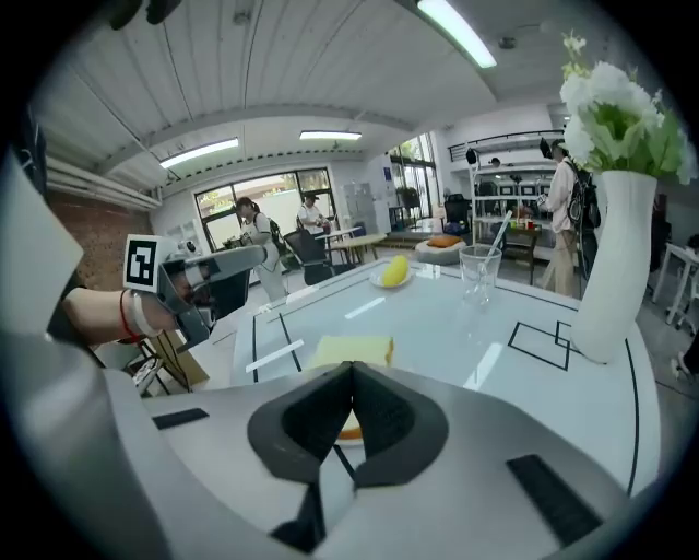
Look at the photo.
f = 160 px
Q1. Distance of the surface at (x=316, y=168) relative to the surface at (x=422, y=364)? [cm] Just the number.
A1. 518.9

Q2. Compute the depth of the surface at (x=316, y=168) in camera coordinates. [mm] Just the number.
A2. 4056

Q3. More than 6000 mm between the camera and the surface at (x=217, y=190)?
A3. nope

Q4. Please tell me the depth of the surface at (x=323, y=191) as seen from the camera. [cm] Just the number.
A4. 437.4

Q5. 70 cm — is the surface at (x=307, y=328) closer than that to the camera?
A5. yep

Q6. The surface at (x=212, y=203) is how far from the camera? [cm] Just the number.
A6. 304.1

